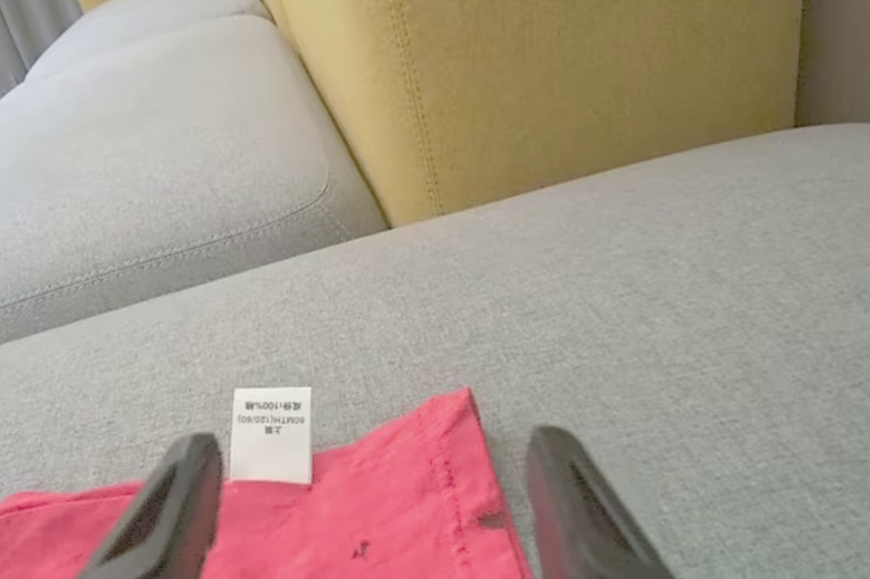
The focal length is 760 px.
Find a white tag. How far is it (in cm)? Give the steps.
Position in the image: (270, 407)
Edge pixels: (270, 389), (270, 480)
Span in the image = 480 - 389 = 91 px
True span ≈ 3.0 cm
Distance from the camera = focal length × true span / span in the image = 760 × 3.0 / 91 = 25.1 cm
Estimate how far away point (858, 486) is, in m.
0.203
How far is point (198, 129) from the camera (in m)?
0.749
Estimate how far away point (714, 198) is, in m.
0.359
